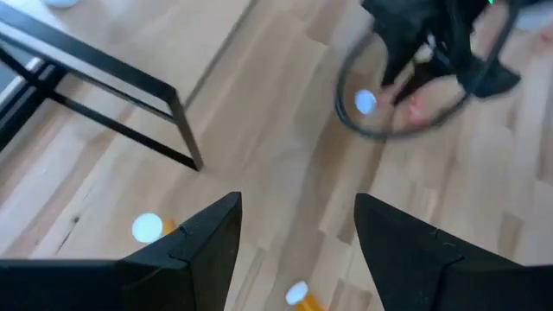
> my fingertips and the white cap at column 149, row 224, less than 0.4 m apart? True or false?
true
